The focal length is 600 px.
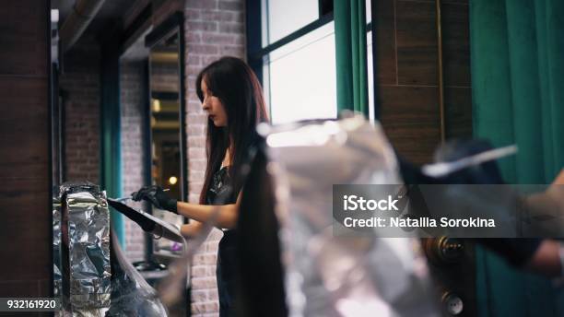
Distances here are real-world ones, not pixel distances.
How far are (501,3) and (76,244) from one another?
4.61 ft

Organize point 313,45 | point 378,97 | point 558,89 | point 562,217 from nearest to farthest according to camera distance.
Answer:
point 562,217 → point 558,89 → point 378,97 → point 313,45

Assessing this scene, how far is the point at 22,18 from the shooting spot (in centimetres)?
173

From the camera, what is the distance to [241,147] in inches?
87.2

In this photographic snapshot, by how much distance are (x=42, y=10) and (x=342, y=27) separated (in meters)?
1.05

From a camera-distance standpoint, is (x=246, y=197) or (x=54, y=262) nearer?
(x=246, y=197)

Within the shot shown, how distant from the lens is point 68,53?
257 inches

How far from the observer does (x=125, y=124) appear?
21.8ft

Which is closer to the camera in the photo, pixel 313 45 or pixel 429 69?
pixel 429 69

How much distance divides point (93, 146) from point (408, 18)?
519cm

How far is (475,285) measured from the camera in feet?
6.58

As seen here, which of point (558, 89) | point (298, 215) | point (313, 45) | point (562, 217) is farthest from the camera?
point (313, 45)

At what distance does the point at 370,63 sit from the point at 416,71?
20.4 inches

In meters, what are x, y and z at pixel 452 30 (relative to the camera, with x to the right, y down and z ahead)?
(0.60, -0.45, 2.12)

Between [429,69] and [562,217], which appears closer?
[562,217]

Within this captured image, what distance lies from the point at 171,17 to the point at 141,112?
2609 millimetres

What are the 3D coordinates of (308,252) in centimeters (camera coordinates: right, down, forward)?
(3, 11, 69)

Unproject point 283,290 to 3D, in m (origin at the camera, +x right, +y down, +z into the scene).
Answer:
(0.00, 0.15, 0.69)

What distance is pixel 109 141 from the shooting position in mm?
6293

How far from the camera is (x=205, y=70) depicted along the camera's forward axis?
235cm

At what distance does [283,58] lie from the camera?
4.07 metres

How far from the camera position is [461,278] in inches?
78.2

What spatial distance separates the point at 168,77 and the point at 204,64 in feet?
5.78
